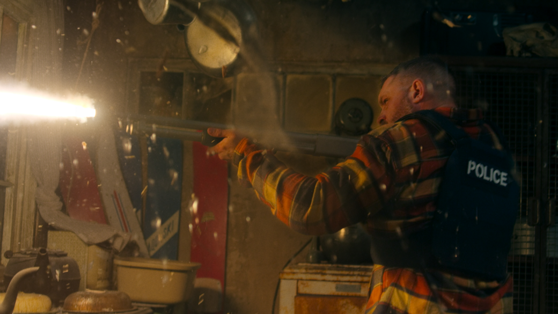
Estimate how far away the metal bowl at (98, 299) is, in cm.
206.8
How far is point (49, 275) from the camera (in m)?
2.215
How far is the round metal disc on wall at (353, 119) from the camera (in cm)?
349.8
